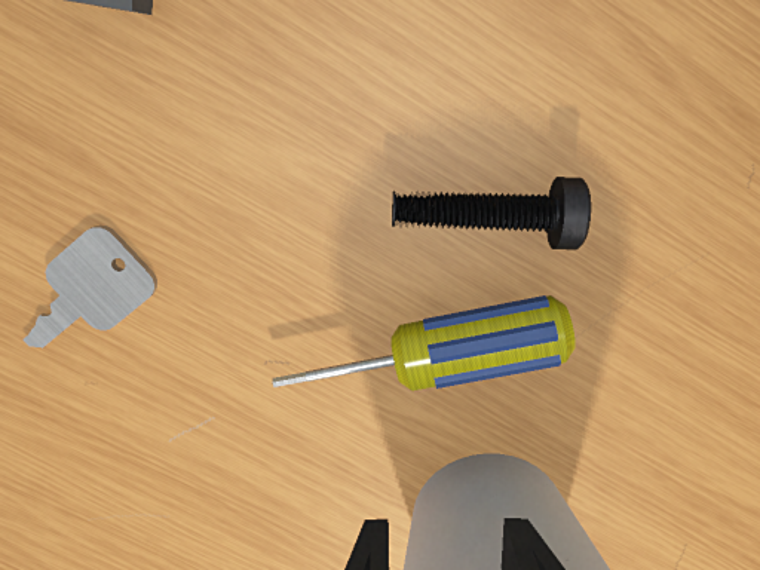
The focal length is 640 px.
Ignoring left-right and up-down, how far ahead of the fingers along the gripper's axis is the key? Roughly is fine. Approx. 0.09 m.
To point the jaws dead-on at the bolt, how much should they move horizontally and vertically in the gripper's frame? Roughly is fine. 0.02 m to the right, 0.04 m up.
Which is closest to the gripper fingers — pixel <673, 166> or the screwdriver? The screwdriver.
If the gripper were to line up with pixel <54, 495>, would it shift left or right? Left.
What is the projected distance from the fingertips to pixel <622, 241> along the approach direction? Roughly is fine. Approx. 0.09 m.
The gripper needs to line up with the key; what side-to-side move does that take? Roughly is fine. 0.09 m to the left.
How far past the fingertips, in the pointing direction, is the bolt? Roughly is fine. Approx. 0.07 m.
